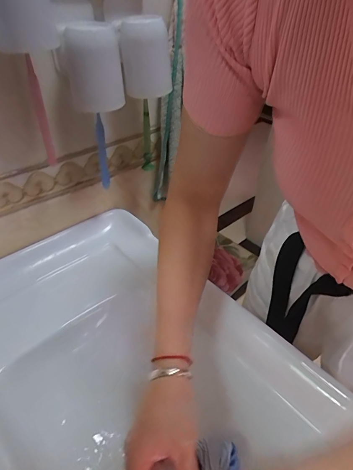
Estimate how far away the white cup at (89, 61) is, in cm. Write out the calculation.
Edge pixels: (88, 21), (100, 113)
True size ~ 13.3 cm
Apparent size = sqrt((100 - 88)**2 + (113 - 21)**2) = 93 px
Focal length ~ 310 px
Depth = focal length * true size / apparent size = 310 * 13.3 / 93 = 44.3 cm
